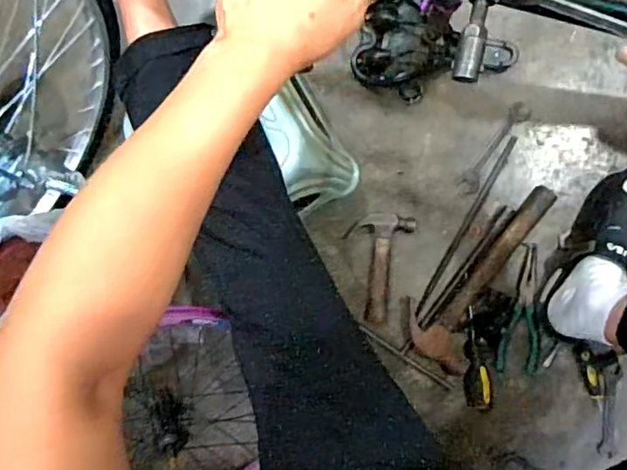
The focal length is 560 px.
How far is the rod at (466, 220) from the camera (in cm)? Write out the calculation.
Opposite edges: (515, 136), (415, 316)
Real size across the line of sight ≈ 32.5 cm
Size in pixels = √((515 − 415)² + (316 − 136)²) = 206 px
Distance from the camera = focal length × real size ÷ size in pixels = 560 × 32.5 ÷ 206 = 88.3 cm
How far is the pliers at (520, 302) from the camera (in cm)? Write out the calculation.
Opposite edges: (535, 243), (499, 372)
Real size across the line of sight ≈ 20.9 cm
Size in pixels = √((535 − 499)² + (372 − 243)²) = 134 px
Distance from the camera = focal length × real size ÷ size in pixels = 560 × 20.9 ÷ 134 = 87.3 cm
